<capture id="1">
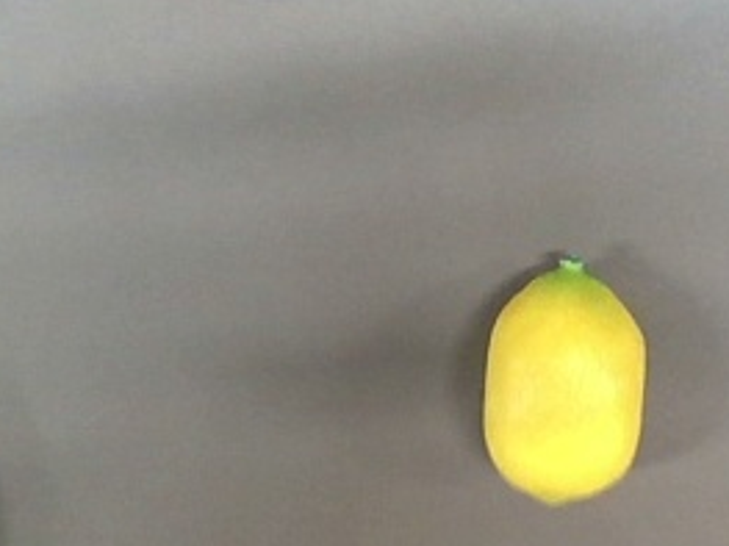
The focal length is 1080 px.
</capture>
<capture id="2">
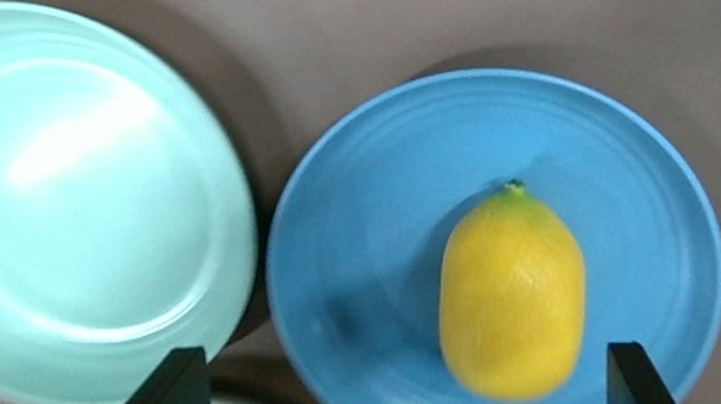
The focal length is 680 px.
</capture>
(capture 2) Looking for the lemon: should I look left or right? right
